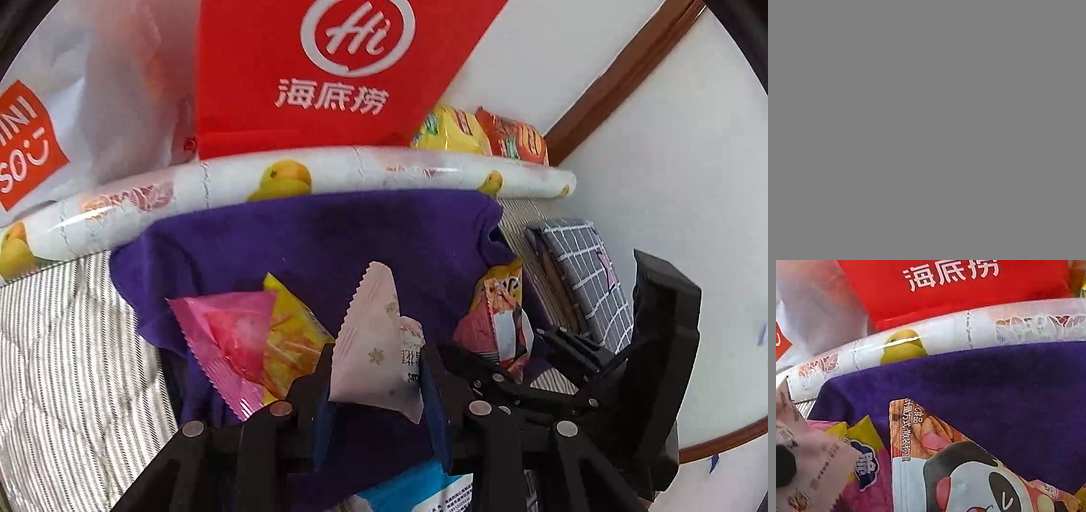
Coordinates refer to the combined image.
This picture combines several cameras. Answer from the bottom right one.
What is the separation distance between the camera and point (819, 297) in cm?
29.6

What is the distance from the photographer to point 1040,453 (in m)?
0.164

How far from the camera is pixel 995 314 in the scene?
21.1cm

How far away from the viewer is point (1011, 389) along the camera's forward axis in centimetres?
21.1

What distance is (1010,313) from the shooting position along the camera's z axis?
206 millimetres

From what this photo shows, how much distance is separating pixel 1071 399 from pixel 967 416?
86mm

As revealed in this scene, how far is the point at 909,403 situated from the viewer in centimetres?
9.0

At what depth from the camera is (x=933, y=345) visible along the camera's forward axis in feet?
0.764

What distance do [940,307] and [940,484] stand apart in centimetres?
23.2

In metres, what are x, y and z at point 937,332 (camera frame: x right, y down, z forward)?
(0.005, -0.048, 0.230)

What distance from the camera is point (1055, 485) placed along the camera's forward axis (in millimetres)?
143

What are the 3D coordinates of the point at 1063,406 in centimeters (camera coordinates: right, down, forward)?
(10.1, 1.4, 18.1)

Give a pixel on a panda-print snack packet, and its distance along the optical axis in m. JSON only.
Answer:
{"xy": [975, 507], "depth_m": 0.068}

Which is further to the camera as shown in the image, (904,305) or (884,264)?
(904,305)

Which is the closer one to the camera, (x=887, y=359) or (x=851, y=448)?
(x=851, y=448)

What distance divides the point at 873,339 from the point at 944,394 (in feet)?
0.314

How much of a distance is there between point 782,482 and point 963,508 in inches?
3.31

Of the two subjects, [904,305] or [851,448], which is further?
[904,305]
